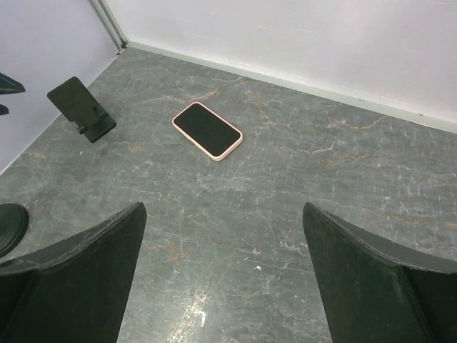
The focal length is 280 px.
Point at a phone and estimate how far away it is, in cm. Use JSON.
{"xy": [215, 136], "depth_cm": 54.2}
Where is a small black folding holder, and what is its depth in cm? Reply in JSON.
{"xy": [72, 98], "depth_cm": 55.7}
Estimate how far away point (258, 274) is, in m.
0.411
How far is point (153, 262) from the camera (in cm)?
45.1
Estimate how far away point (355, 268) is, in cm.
9.0
